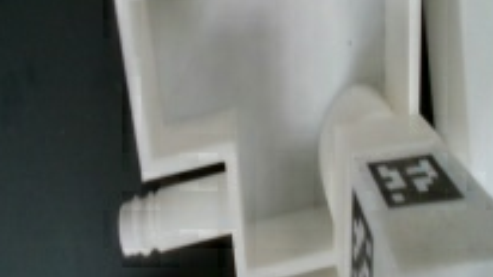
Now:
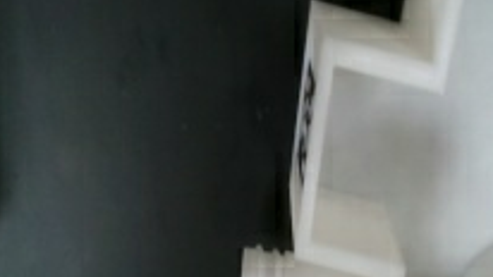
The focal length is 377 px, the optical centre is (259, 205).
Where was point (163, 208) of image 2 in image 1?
[62, 213]
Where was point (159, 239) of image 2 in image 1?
[65, 243]
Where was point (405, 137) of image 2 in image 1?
[238, 41]
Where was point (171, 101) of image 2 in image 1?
[46, 118]
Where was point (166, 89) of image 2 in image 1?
[40, 111]
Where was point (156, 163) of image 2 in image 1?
[47, 177]
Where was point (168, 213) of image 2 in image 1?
[67, 215]
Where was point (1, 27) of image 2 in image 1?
out of view
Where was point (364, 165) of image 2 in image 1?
[212, 84]
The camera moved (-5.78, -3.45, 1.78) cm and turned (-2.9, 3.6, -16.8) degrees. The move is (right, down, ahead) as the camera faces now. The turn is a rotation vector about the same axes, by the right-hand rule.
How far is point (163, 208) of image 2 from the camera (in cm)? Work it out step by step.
Match in image 1: (62, 213)
Lens distortion: small
Without the rotation = (62, 213) rotated by (2.9, -3.6, 16.8) degrees = (39, 131)
Disparity in x = 39 - 163 = -124 px
Pixels from centre = 39 - 259 = -220 px
Depth = (focal length * move right - pixels from centre * move ahead) / disparity = (377 * (-5.78) - (-220) * 1.78) / (-124) = (-2179.06 - (-391.6)) / (-124) = -1787.46 / (-124) = 14.4 cm
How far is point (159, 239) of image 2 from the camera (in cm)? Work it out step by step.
Match in image 1: (65, 243)
Lens distortion: small, but non-square pixels can throw off triangulation
Depth by eye: about 15.1 cm
